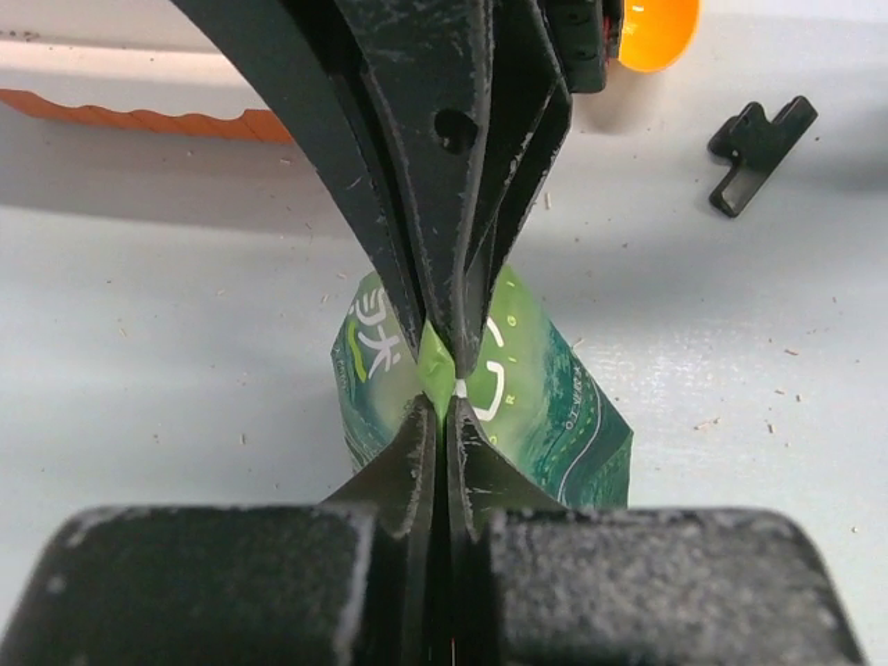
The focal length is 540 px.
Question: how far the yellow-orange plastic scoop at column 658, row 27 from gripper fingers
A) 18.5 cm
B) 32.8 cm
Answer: B) 32.8 cm

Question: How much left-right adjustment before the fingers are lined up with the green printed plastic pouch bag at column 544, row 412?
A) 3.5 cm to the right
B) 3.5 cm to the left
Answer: A) 3.5 cm to the right

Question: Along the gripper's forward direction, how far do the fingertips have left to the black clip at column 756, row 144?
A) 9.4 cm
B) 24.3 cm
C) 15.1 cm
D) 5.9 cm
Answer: B) 24.3 cm

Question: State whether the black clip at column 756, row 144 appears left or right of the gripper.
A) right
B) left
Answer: A) right

